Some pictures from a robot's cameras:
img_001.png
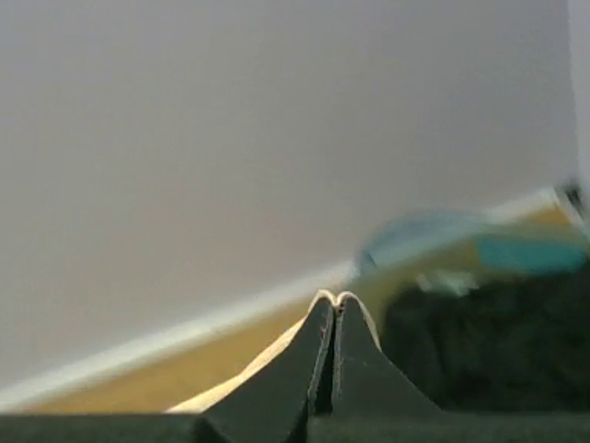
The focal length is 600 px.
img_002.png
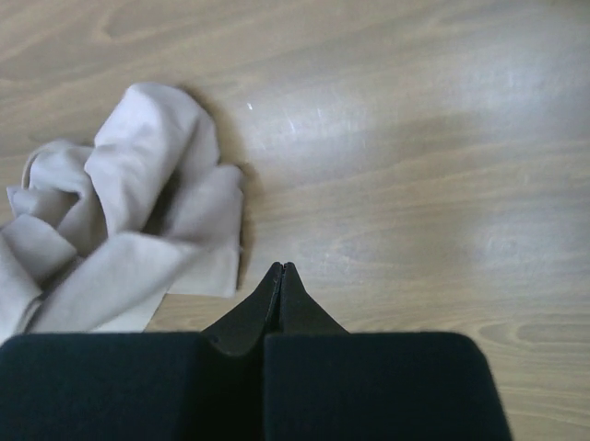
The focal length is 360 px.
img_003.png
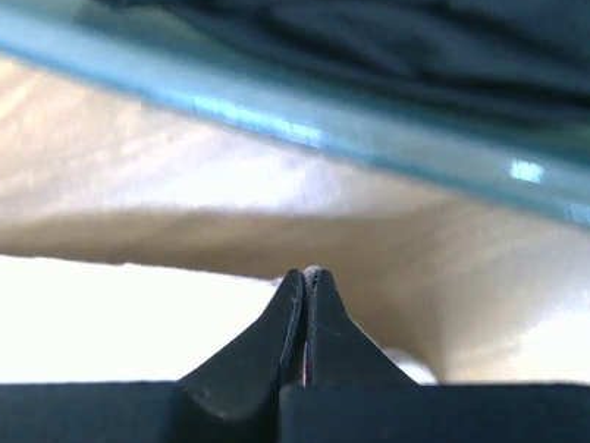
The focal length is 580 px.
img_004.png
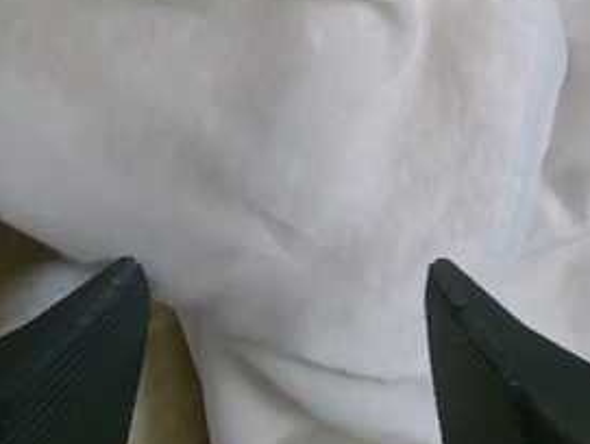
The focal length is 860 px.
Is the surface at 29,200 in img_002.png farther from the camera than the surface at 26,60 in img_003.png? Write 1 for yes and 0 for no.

1

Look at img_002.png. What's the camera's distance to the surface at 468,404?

Around 30 millimetres.

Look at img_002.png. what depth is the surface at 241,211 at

Around 305 millimetres.

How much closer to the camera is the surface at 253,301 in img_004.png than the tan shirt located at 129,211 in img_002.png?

84 millimetres.

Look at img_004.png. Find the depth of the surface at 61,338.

Around 107 millimetres.

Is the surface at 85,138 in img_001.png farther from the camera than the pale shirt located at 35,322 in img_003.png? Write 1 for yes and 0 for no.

1

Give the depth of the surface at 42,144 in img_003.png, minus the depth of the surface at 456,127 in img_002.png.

37 millimetres.

